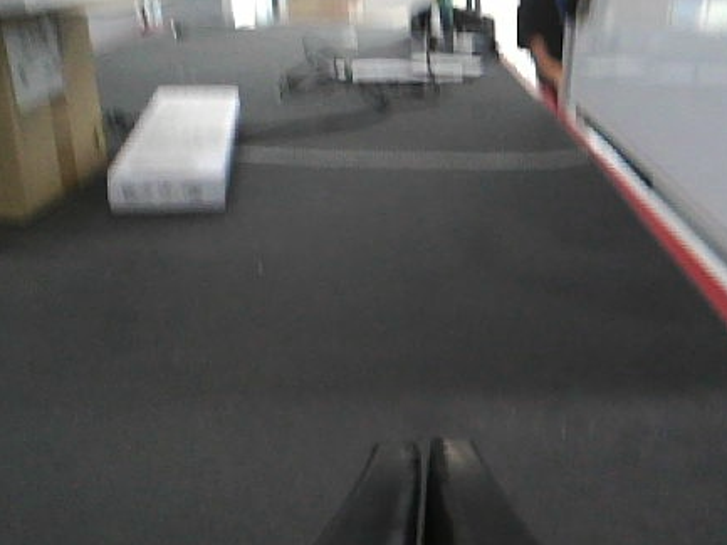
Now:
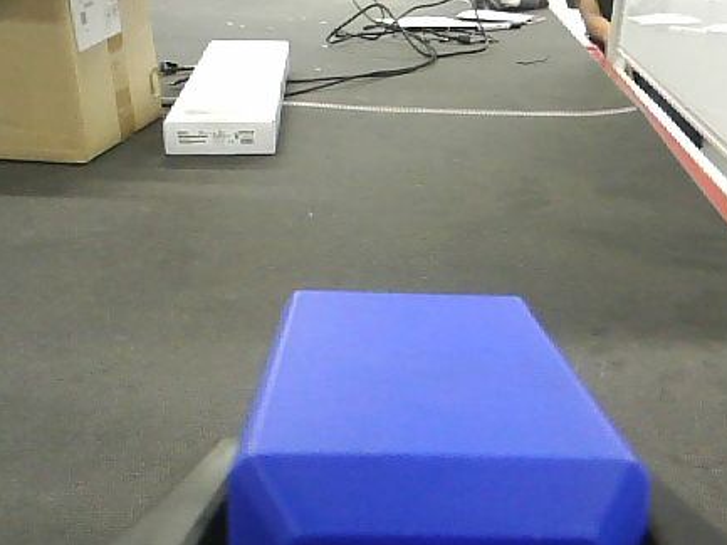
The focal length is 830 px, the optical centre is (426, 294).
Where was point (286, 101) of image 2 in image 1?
[236, 152]
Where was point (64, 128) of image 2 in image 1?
[2, 186]
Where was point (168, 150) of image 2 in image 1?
[113, 204]
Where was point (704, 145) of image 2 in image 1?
[656, 189]
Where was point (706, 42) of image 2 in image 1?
[653, 90]
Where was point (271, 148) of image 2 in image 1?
[220, 201]
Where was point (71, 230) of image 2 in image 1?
[6, 293]
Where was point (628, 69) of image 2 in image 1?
[579, 116]
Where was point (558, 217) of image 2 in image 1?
[513, 267]
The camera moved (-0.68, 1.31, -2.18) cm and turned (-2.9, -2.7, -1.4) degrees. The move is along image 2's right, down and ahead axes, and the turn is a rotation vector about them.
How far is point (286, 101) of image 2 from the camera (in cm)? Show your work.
Same point in image 1: (236, 152)
Lens distortion: small
Corrected for the turn = (236, 152) rotated by (2.9, 2.7, 1.4) degrees = (279, 106)
Disparity in x = 279 - 286 = -7 px, too small to triangulate
Depth by eye: about 136.5 cm
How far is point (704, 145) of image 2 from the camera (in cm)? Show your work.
Same point in image 1: (656, 189)
Lens distortion: small
Corrected for the turn = (656, 189) rotated by (2.9, 2.7, 1.4) degrees = (704, 150)
Disparity in y = 150 - 145 = 5 px, too small to triangulate
Depth by eye: about 116.2 cm
